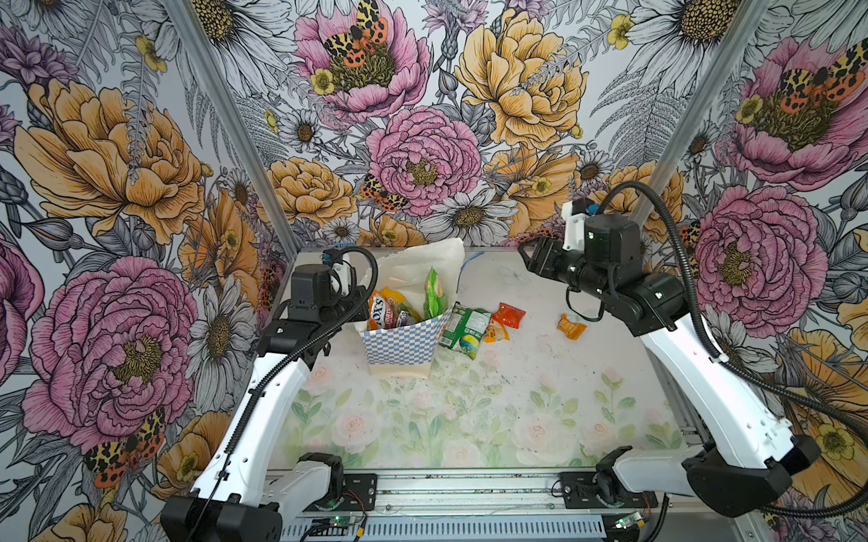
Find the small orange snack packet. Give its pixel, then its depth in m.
(573, 331), 1.012 m
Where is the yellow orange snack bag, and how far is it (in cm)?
(391, 298), 96.4 cm
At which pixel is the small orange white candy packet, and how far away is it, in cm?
(496, 331), 100.0 cm
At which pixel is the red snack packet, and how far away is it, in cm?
(507, 315), 101.5 cm
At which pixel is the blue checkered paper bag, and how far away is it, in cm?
(409, 351), 78.1 cm
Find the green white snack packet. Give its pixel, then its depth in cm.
(464, 329), 98.6 cm
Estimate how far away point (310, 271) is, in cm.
55.1
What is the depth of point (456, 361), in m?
0.96
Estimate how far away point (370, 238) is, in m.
1.23
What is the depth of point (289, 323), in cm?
51.9
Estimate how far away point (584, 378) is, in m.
0.93
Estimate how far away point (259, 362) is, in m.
0.48
